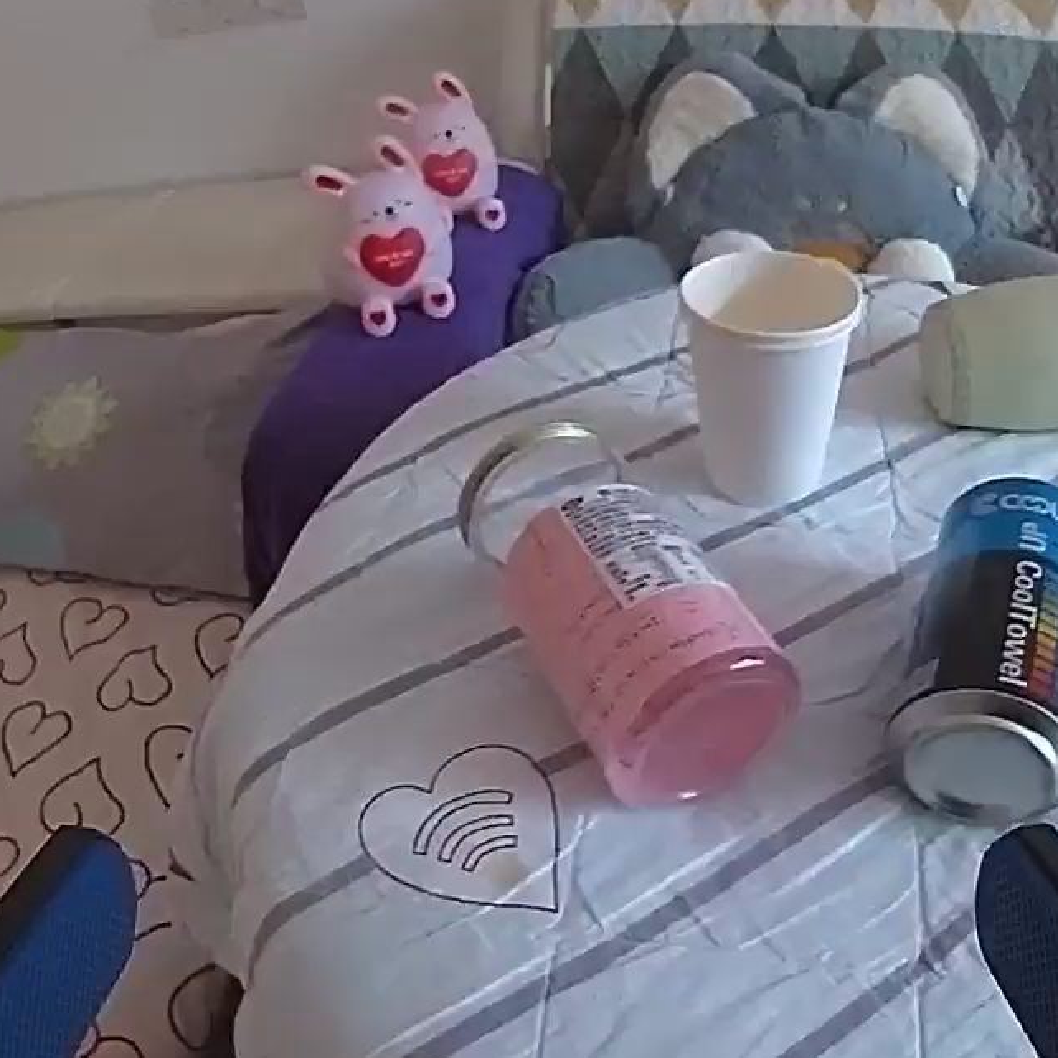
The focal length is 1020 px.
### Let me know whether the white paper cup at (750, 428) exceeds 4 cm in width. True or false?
true

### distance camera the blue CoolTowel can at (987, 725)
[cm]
Close to 27.4 cm.

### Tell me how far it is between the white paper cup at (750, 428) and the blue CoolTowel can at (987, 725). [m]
Approximately 0.172 m.

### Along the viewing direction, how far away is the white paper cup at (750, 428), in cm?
It's about 40.7 cm away.

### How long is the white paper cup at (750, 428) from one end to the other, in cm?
Looks like 10.6 cm.

